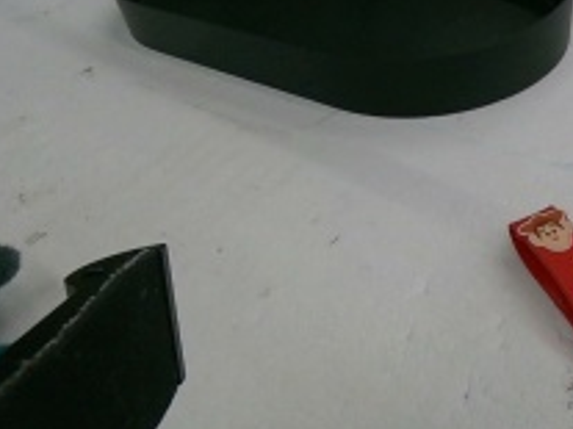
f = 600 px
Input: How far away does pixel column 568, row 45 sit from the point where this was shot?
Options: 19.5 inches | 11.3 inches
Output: 11.3 inches
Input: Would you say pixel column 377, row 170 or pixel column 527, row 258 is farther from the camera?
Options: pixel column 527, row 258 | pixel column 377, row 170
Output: pixel column 377, row 170
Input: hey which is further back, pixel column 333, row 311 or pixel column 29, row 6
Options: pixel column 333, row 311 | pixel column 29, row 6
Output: pixel column 29, row 6
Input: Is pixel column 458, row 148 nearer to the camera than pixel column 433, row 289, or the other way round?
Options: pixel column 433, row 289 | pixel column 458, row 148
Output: pixel column 433, row 289
